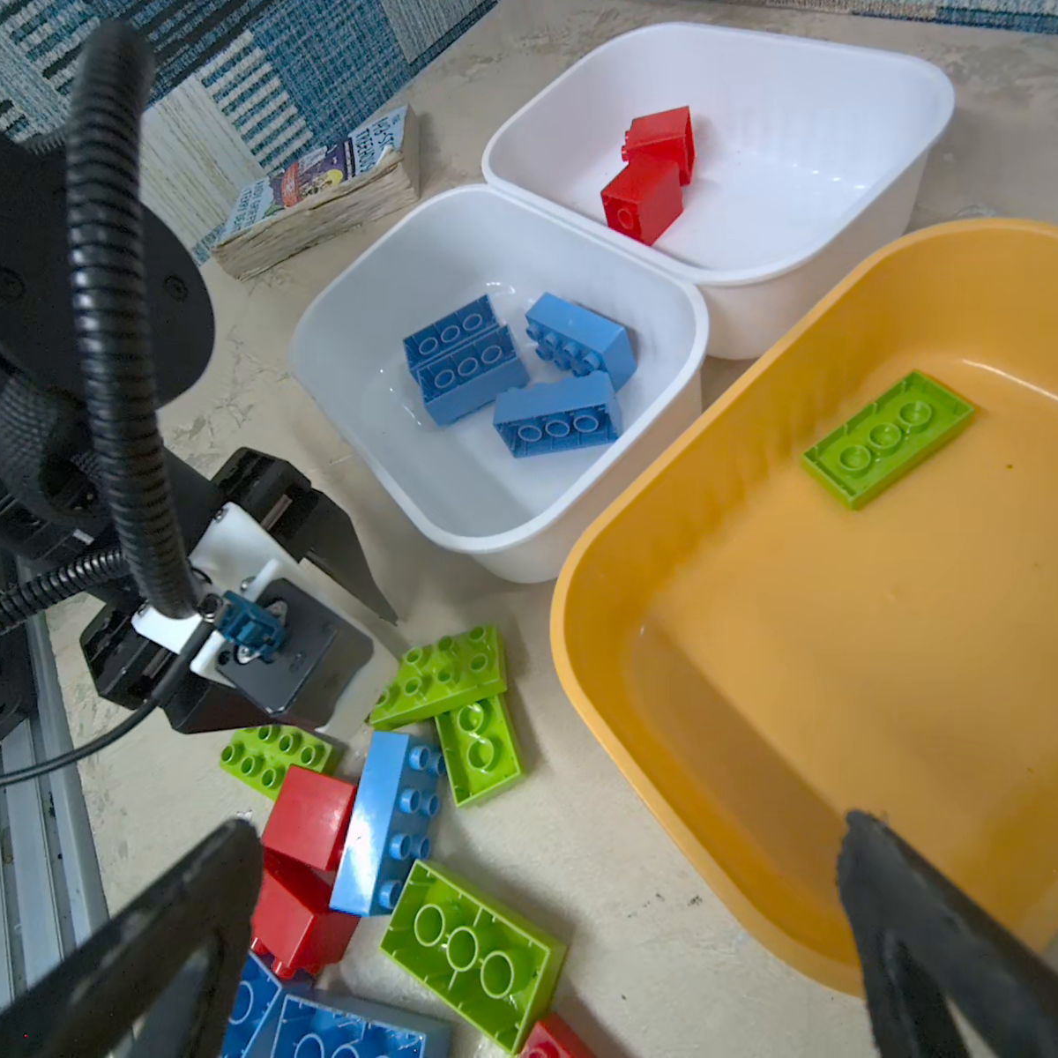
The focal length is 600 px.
Question: Which way would a fan aimed from the green brick seen at column 920, row 413 at the blue brick seen at column 397, row 802 push the air, right or left as seen by the camera? Answer in JSON.
Answer: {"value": "left"}

Question: Should a person facing the camera turn left to look at the green brick seen at column 920, row 413? Answer in JSON.
Answer: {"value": "yes"}

Question: If the robot turns its camera a little to the left, does the white tub seen at column 820, row 122 move toward the middle of the view? Answer in JSON.
Answer: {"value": "no"}

